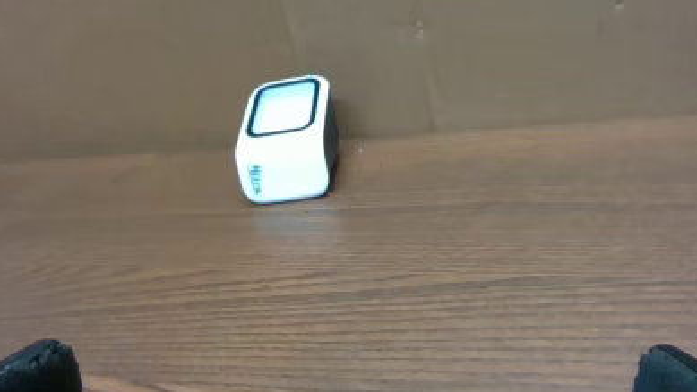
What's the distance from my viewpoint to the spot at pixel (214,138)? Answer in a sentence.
The scene depth at the spot at pixel (214,138) is 77.8 cm.
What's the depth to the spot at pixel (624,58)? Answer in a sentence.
From the viewpoint of this photo, the spot at pixel (624,58) is 55.1 cm away.
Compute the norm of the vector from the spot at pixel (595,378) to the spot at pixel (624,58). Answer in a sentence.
The spot at pixel (595,378) and the spot at pixel (624,58) are 35.7 cm apart.
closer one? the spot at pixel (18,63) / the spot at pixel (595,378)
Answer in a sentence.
Comparing how far the spot at pixel (18,63) and the spot at pixel (595,378) are from the camera, the nearer is the spot at pixel (595,378).
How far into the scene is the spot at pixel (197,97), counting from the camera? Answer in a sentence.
In this image, the depth of the spot at pixel (197,97) is roughly 75.2 cm.
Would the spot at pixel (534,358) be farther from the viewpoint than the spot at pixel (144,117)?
no
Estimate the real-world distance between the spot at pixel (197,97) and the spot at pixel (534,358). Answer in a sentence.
Measured point to point, the spot at pixel (197,97) and the spot at pixel (534,358) are 55.9 cm apart.
